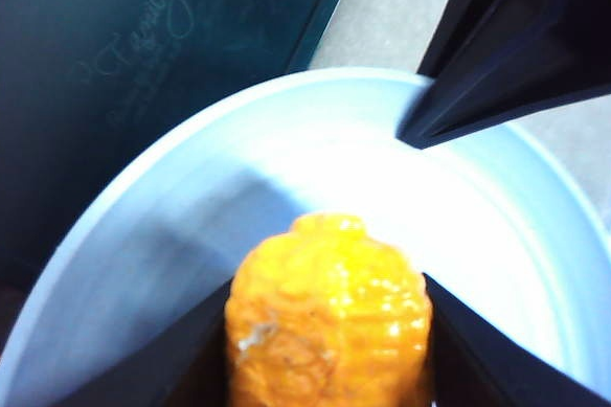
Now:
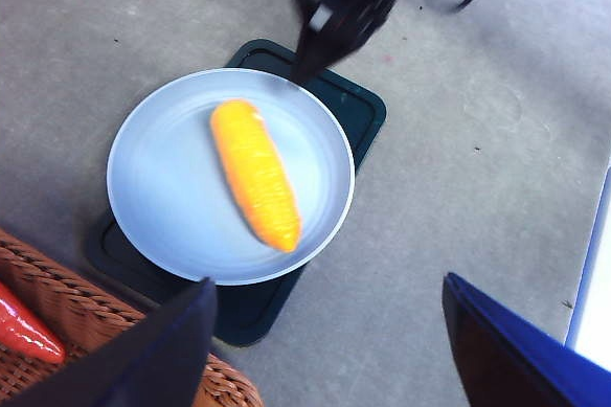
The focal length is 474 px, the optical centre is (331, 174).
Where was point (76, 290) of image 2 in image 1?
out of view
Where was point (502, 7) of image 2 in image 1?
out of view
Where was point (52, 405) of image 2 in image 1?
on the gripper
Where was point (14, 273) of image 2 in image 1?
out of view
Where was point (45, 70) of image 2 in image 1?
out of view
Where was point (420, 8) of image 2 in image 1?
out of view
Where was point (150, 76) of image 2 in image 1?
out of view
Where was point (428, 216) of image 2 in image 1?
hidden
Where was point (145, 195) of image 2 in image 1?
out of view
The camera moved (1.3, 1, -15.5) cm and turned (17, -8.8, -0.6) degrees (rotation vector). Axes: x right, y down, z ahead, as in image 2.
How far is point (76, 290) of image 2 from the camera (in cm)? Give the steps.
In image 1: out of view, so can't triangulate
Depth ≈ 31.4 cm
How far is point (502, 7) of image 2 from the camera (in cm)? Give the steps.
In image 1: out of view, so can't triangulate
Depth ≈ 57.9 cm
